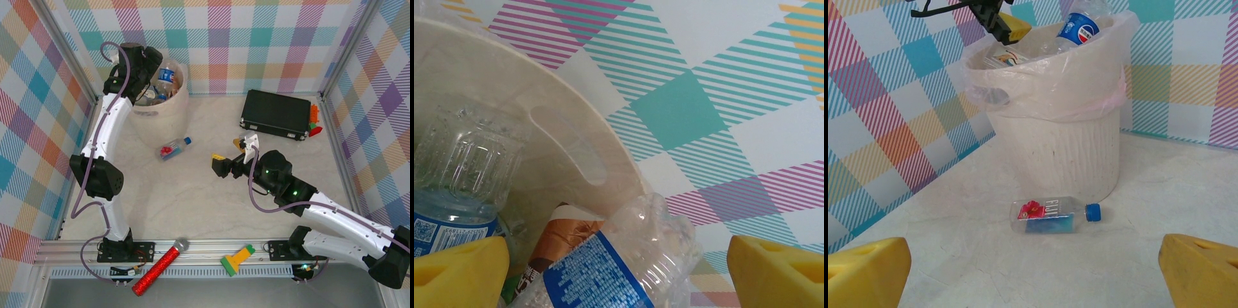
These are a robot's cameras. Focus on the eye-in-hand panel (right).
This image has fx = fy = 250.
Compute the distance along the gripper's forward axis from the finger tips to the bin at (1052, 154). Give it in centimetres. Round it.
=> 29 cm.
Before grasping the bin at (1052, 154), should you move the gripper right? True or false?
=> True.
